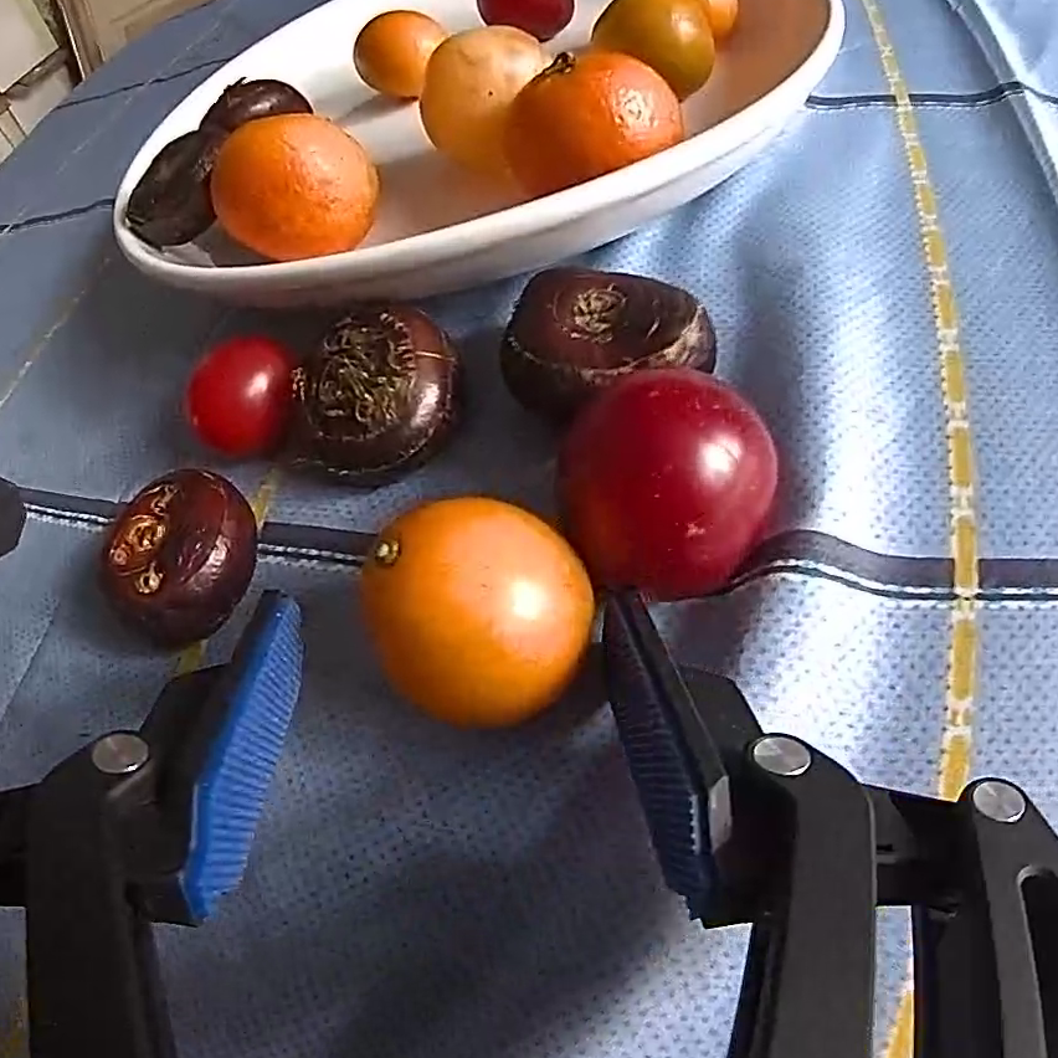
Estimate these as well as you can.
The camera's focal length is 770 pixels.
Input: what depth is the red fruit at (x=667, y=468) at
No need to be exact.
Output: 4 inches.
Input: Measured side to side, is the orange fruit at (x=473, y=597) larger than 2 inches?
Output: No.
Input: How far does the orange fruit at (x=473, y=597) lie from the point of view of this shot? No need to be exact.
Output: 4 inches.
